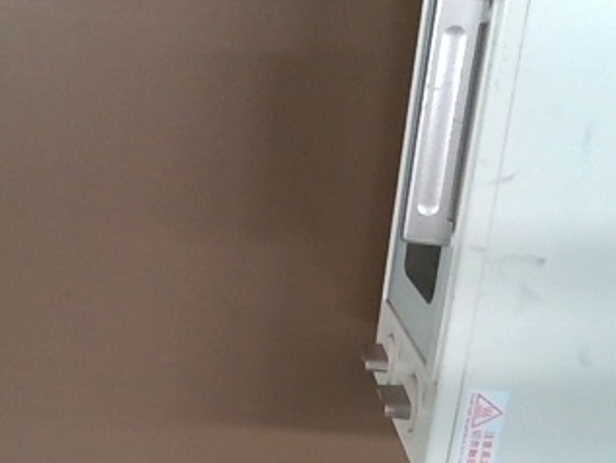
what depth is the point at x=580, y=209 at
No need to be exact. 410 mm
Quick one: the oven door seen at x=424, y=271 or the point at x=442, y=37, which is farther out from the camera? the oven door seen at x=424, y=271
Using depth, how far is the point at x=35, y=131 from the oven door seen at x=424, y=271? No need to be exact. 314 mm
Tell me if the point at x=133, y=63 is nearer to the camera than 870 mm. yes
